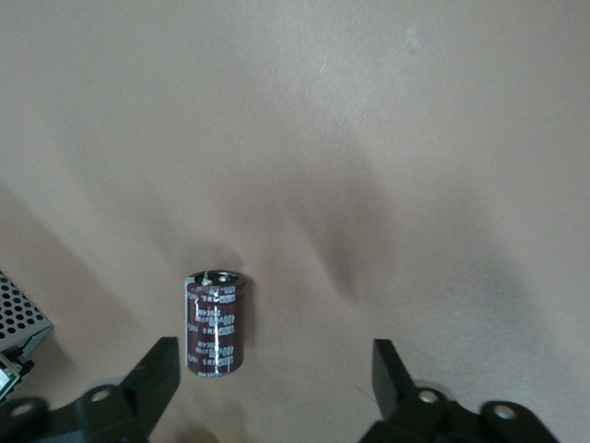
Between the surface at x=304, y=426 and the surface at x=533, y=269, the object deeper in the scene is the surface at x=304, y=426.
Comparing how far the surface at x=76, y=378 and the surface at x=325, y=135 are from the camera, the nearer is the surface at x=325, y=135.
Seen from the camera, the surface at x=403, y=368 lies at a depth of 125 mm.
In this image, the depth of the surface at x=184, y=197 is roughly 191 mm.
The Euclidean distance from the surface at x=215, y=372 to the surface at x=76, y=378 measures 113 mm.
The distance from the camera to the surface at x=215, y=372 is 175 mm.
